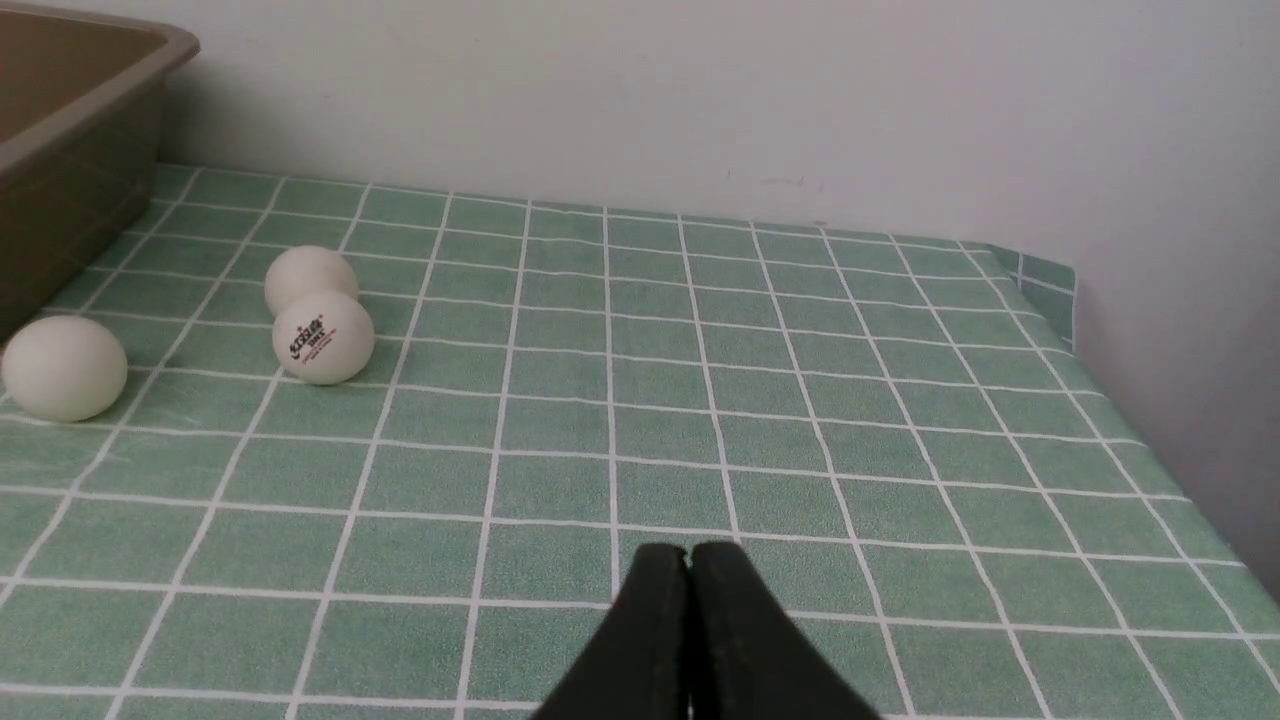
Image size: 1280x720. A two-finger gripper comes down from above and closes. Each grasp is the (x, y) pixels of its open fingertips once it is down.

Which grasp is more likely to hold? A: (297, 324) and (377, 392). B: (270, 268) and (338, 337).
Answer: A

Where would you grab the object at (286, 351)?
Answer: [[262, 352], [389, 363]]

